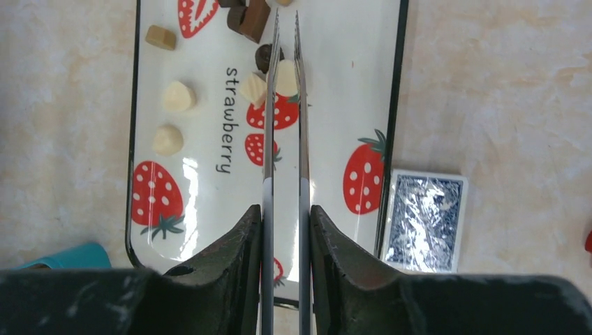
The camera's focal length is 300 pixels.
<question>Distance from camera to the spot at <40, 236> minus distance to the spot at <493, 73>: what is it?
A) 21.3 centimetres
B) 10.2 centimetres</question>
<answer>B) 10.2 centimetres</answer>
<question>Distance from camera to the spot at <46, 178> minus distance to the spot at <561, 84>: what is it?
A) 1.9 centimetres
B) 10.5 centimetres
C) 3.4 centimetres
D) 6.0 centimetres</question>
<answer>B) 10.5 centimetres</answer>
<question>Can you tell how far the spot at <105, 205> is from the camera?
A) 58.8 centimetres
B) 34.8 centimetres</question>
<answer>B) 34.8 centimetres</answer>
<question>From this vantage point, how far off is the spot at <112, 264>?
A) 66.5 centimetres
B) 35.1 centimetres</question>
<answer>B) 35.1 centimetres</answer>
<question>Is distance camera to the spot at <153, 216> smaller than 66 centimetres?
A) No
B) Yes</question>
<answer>B) Yes</answer>
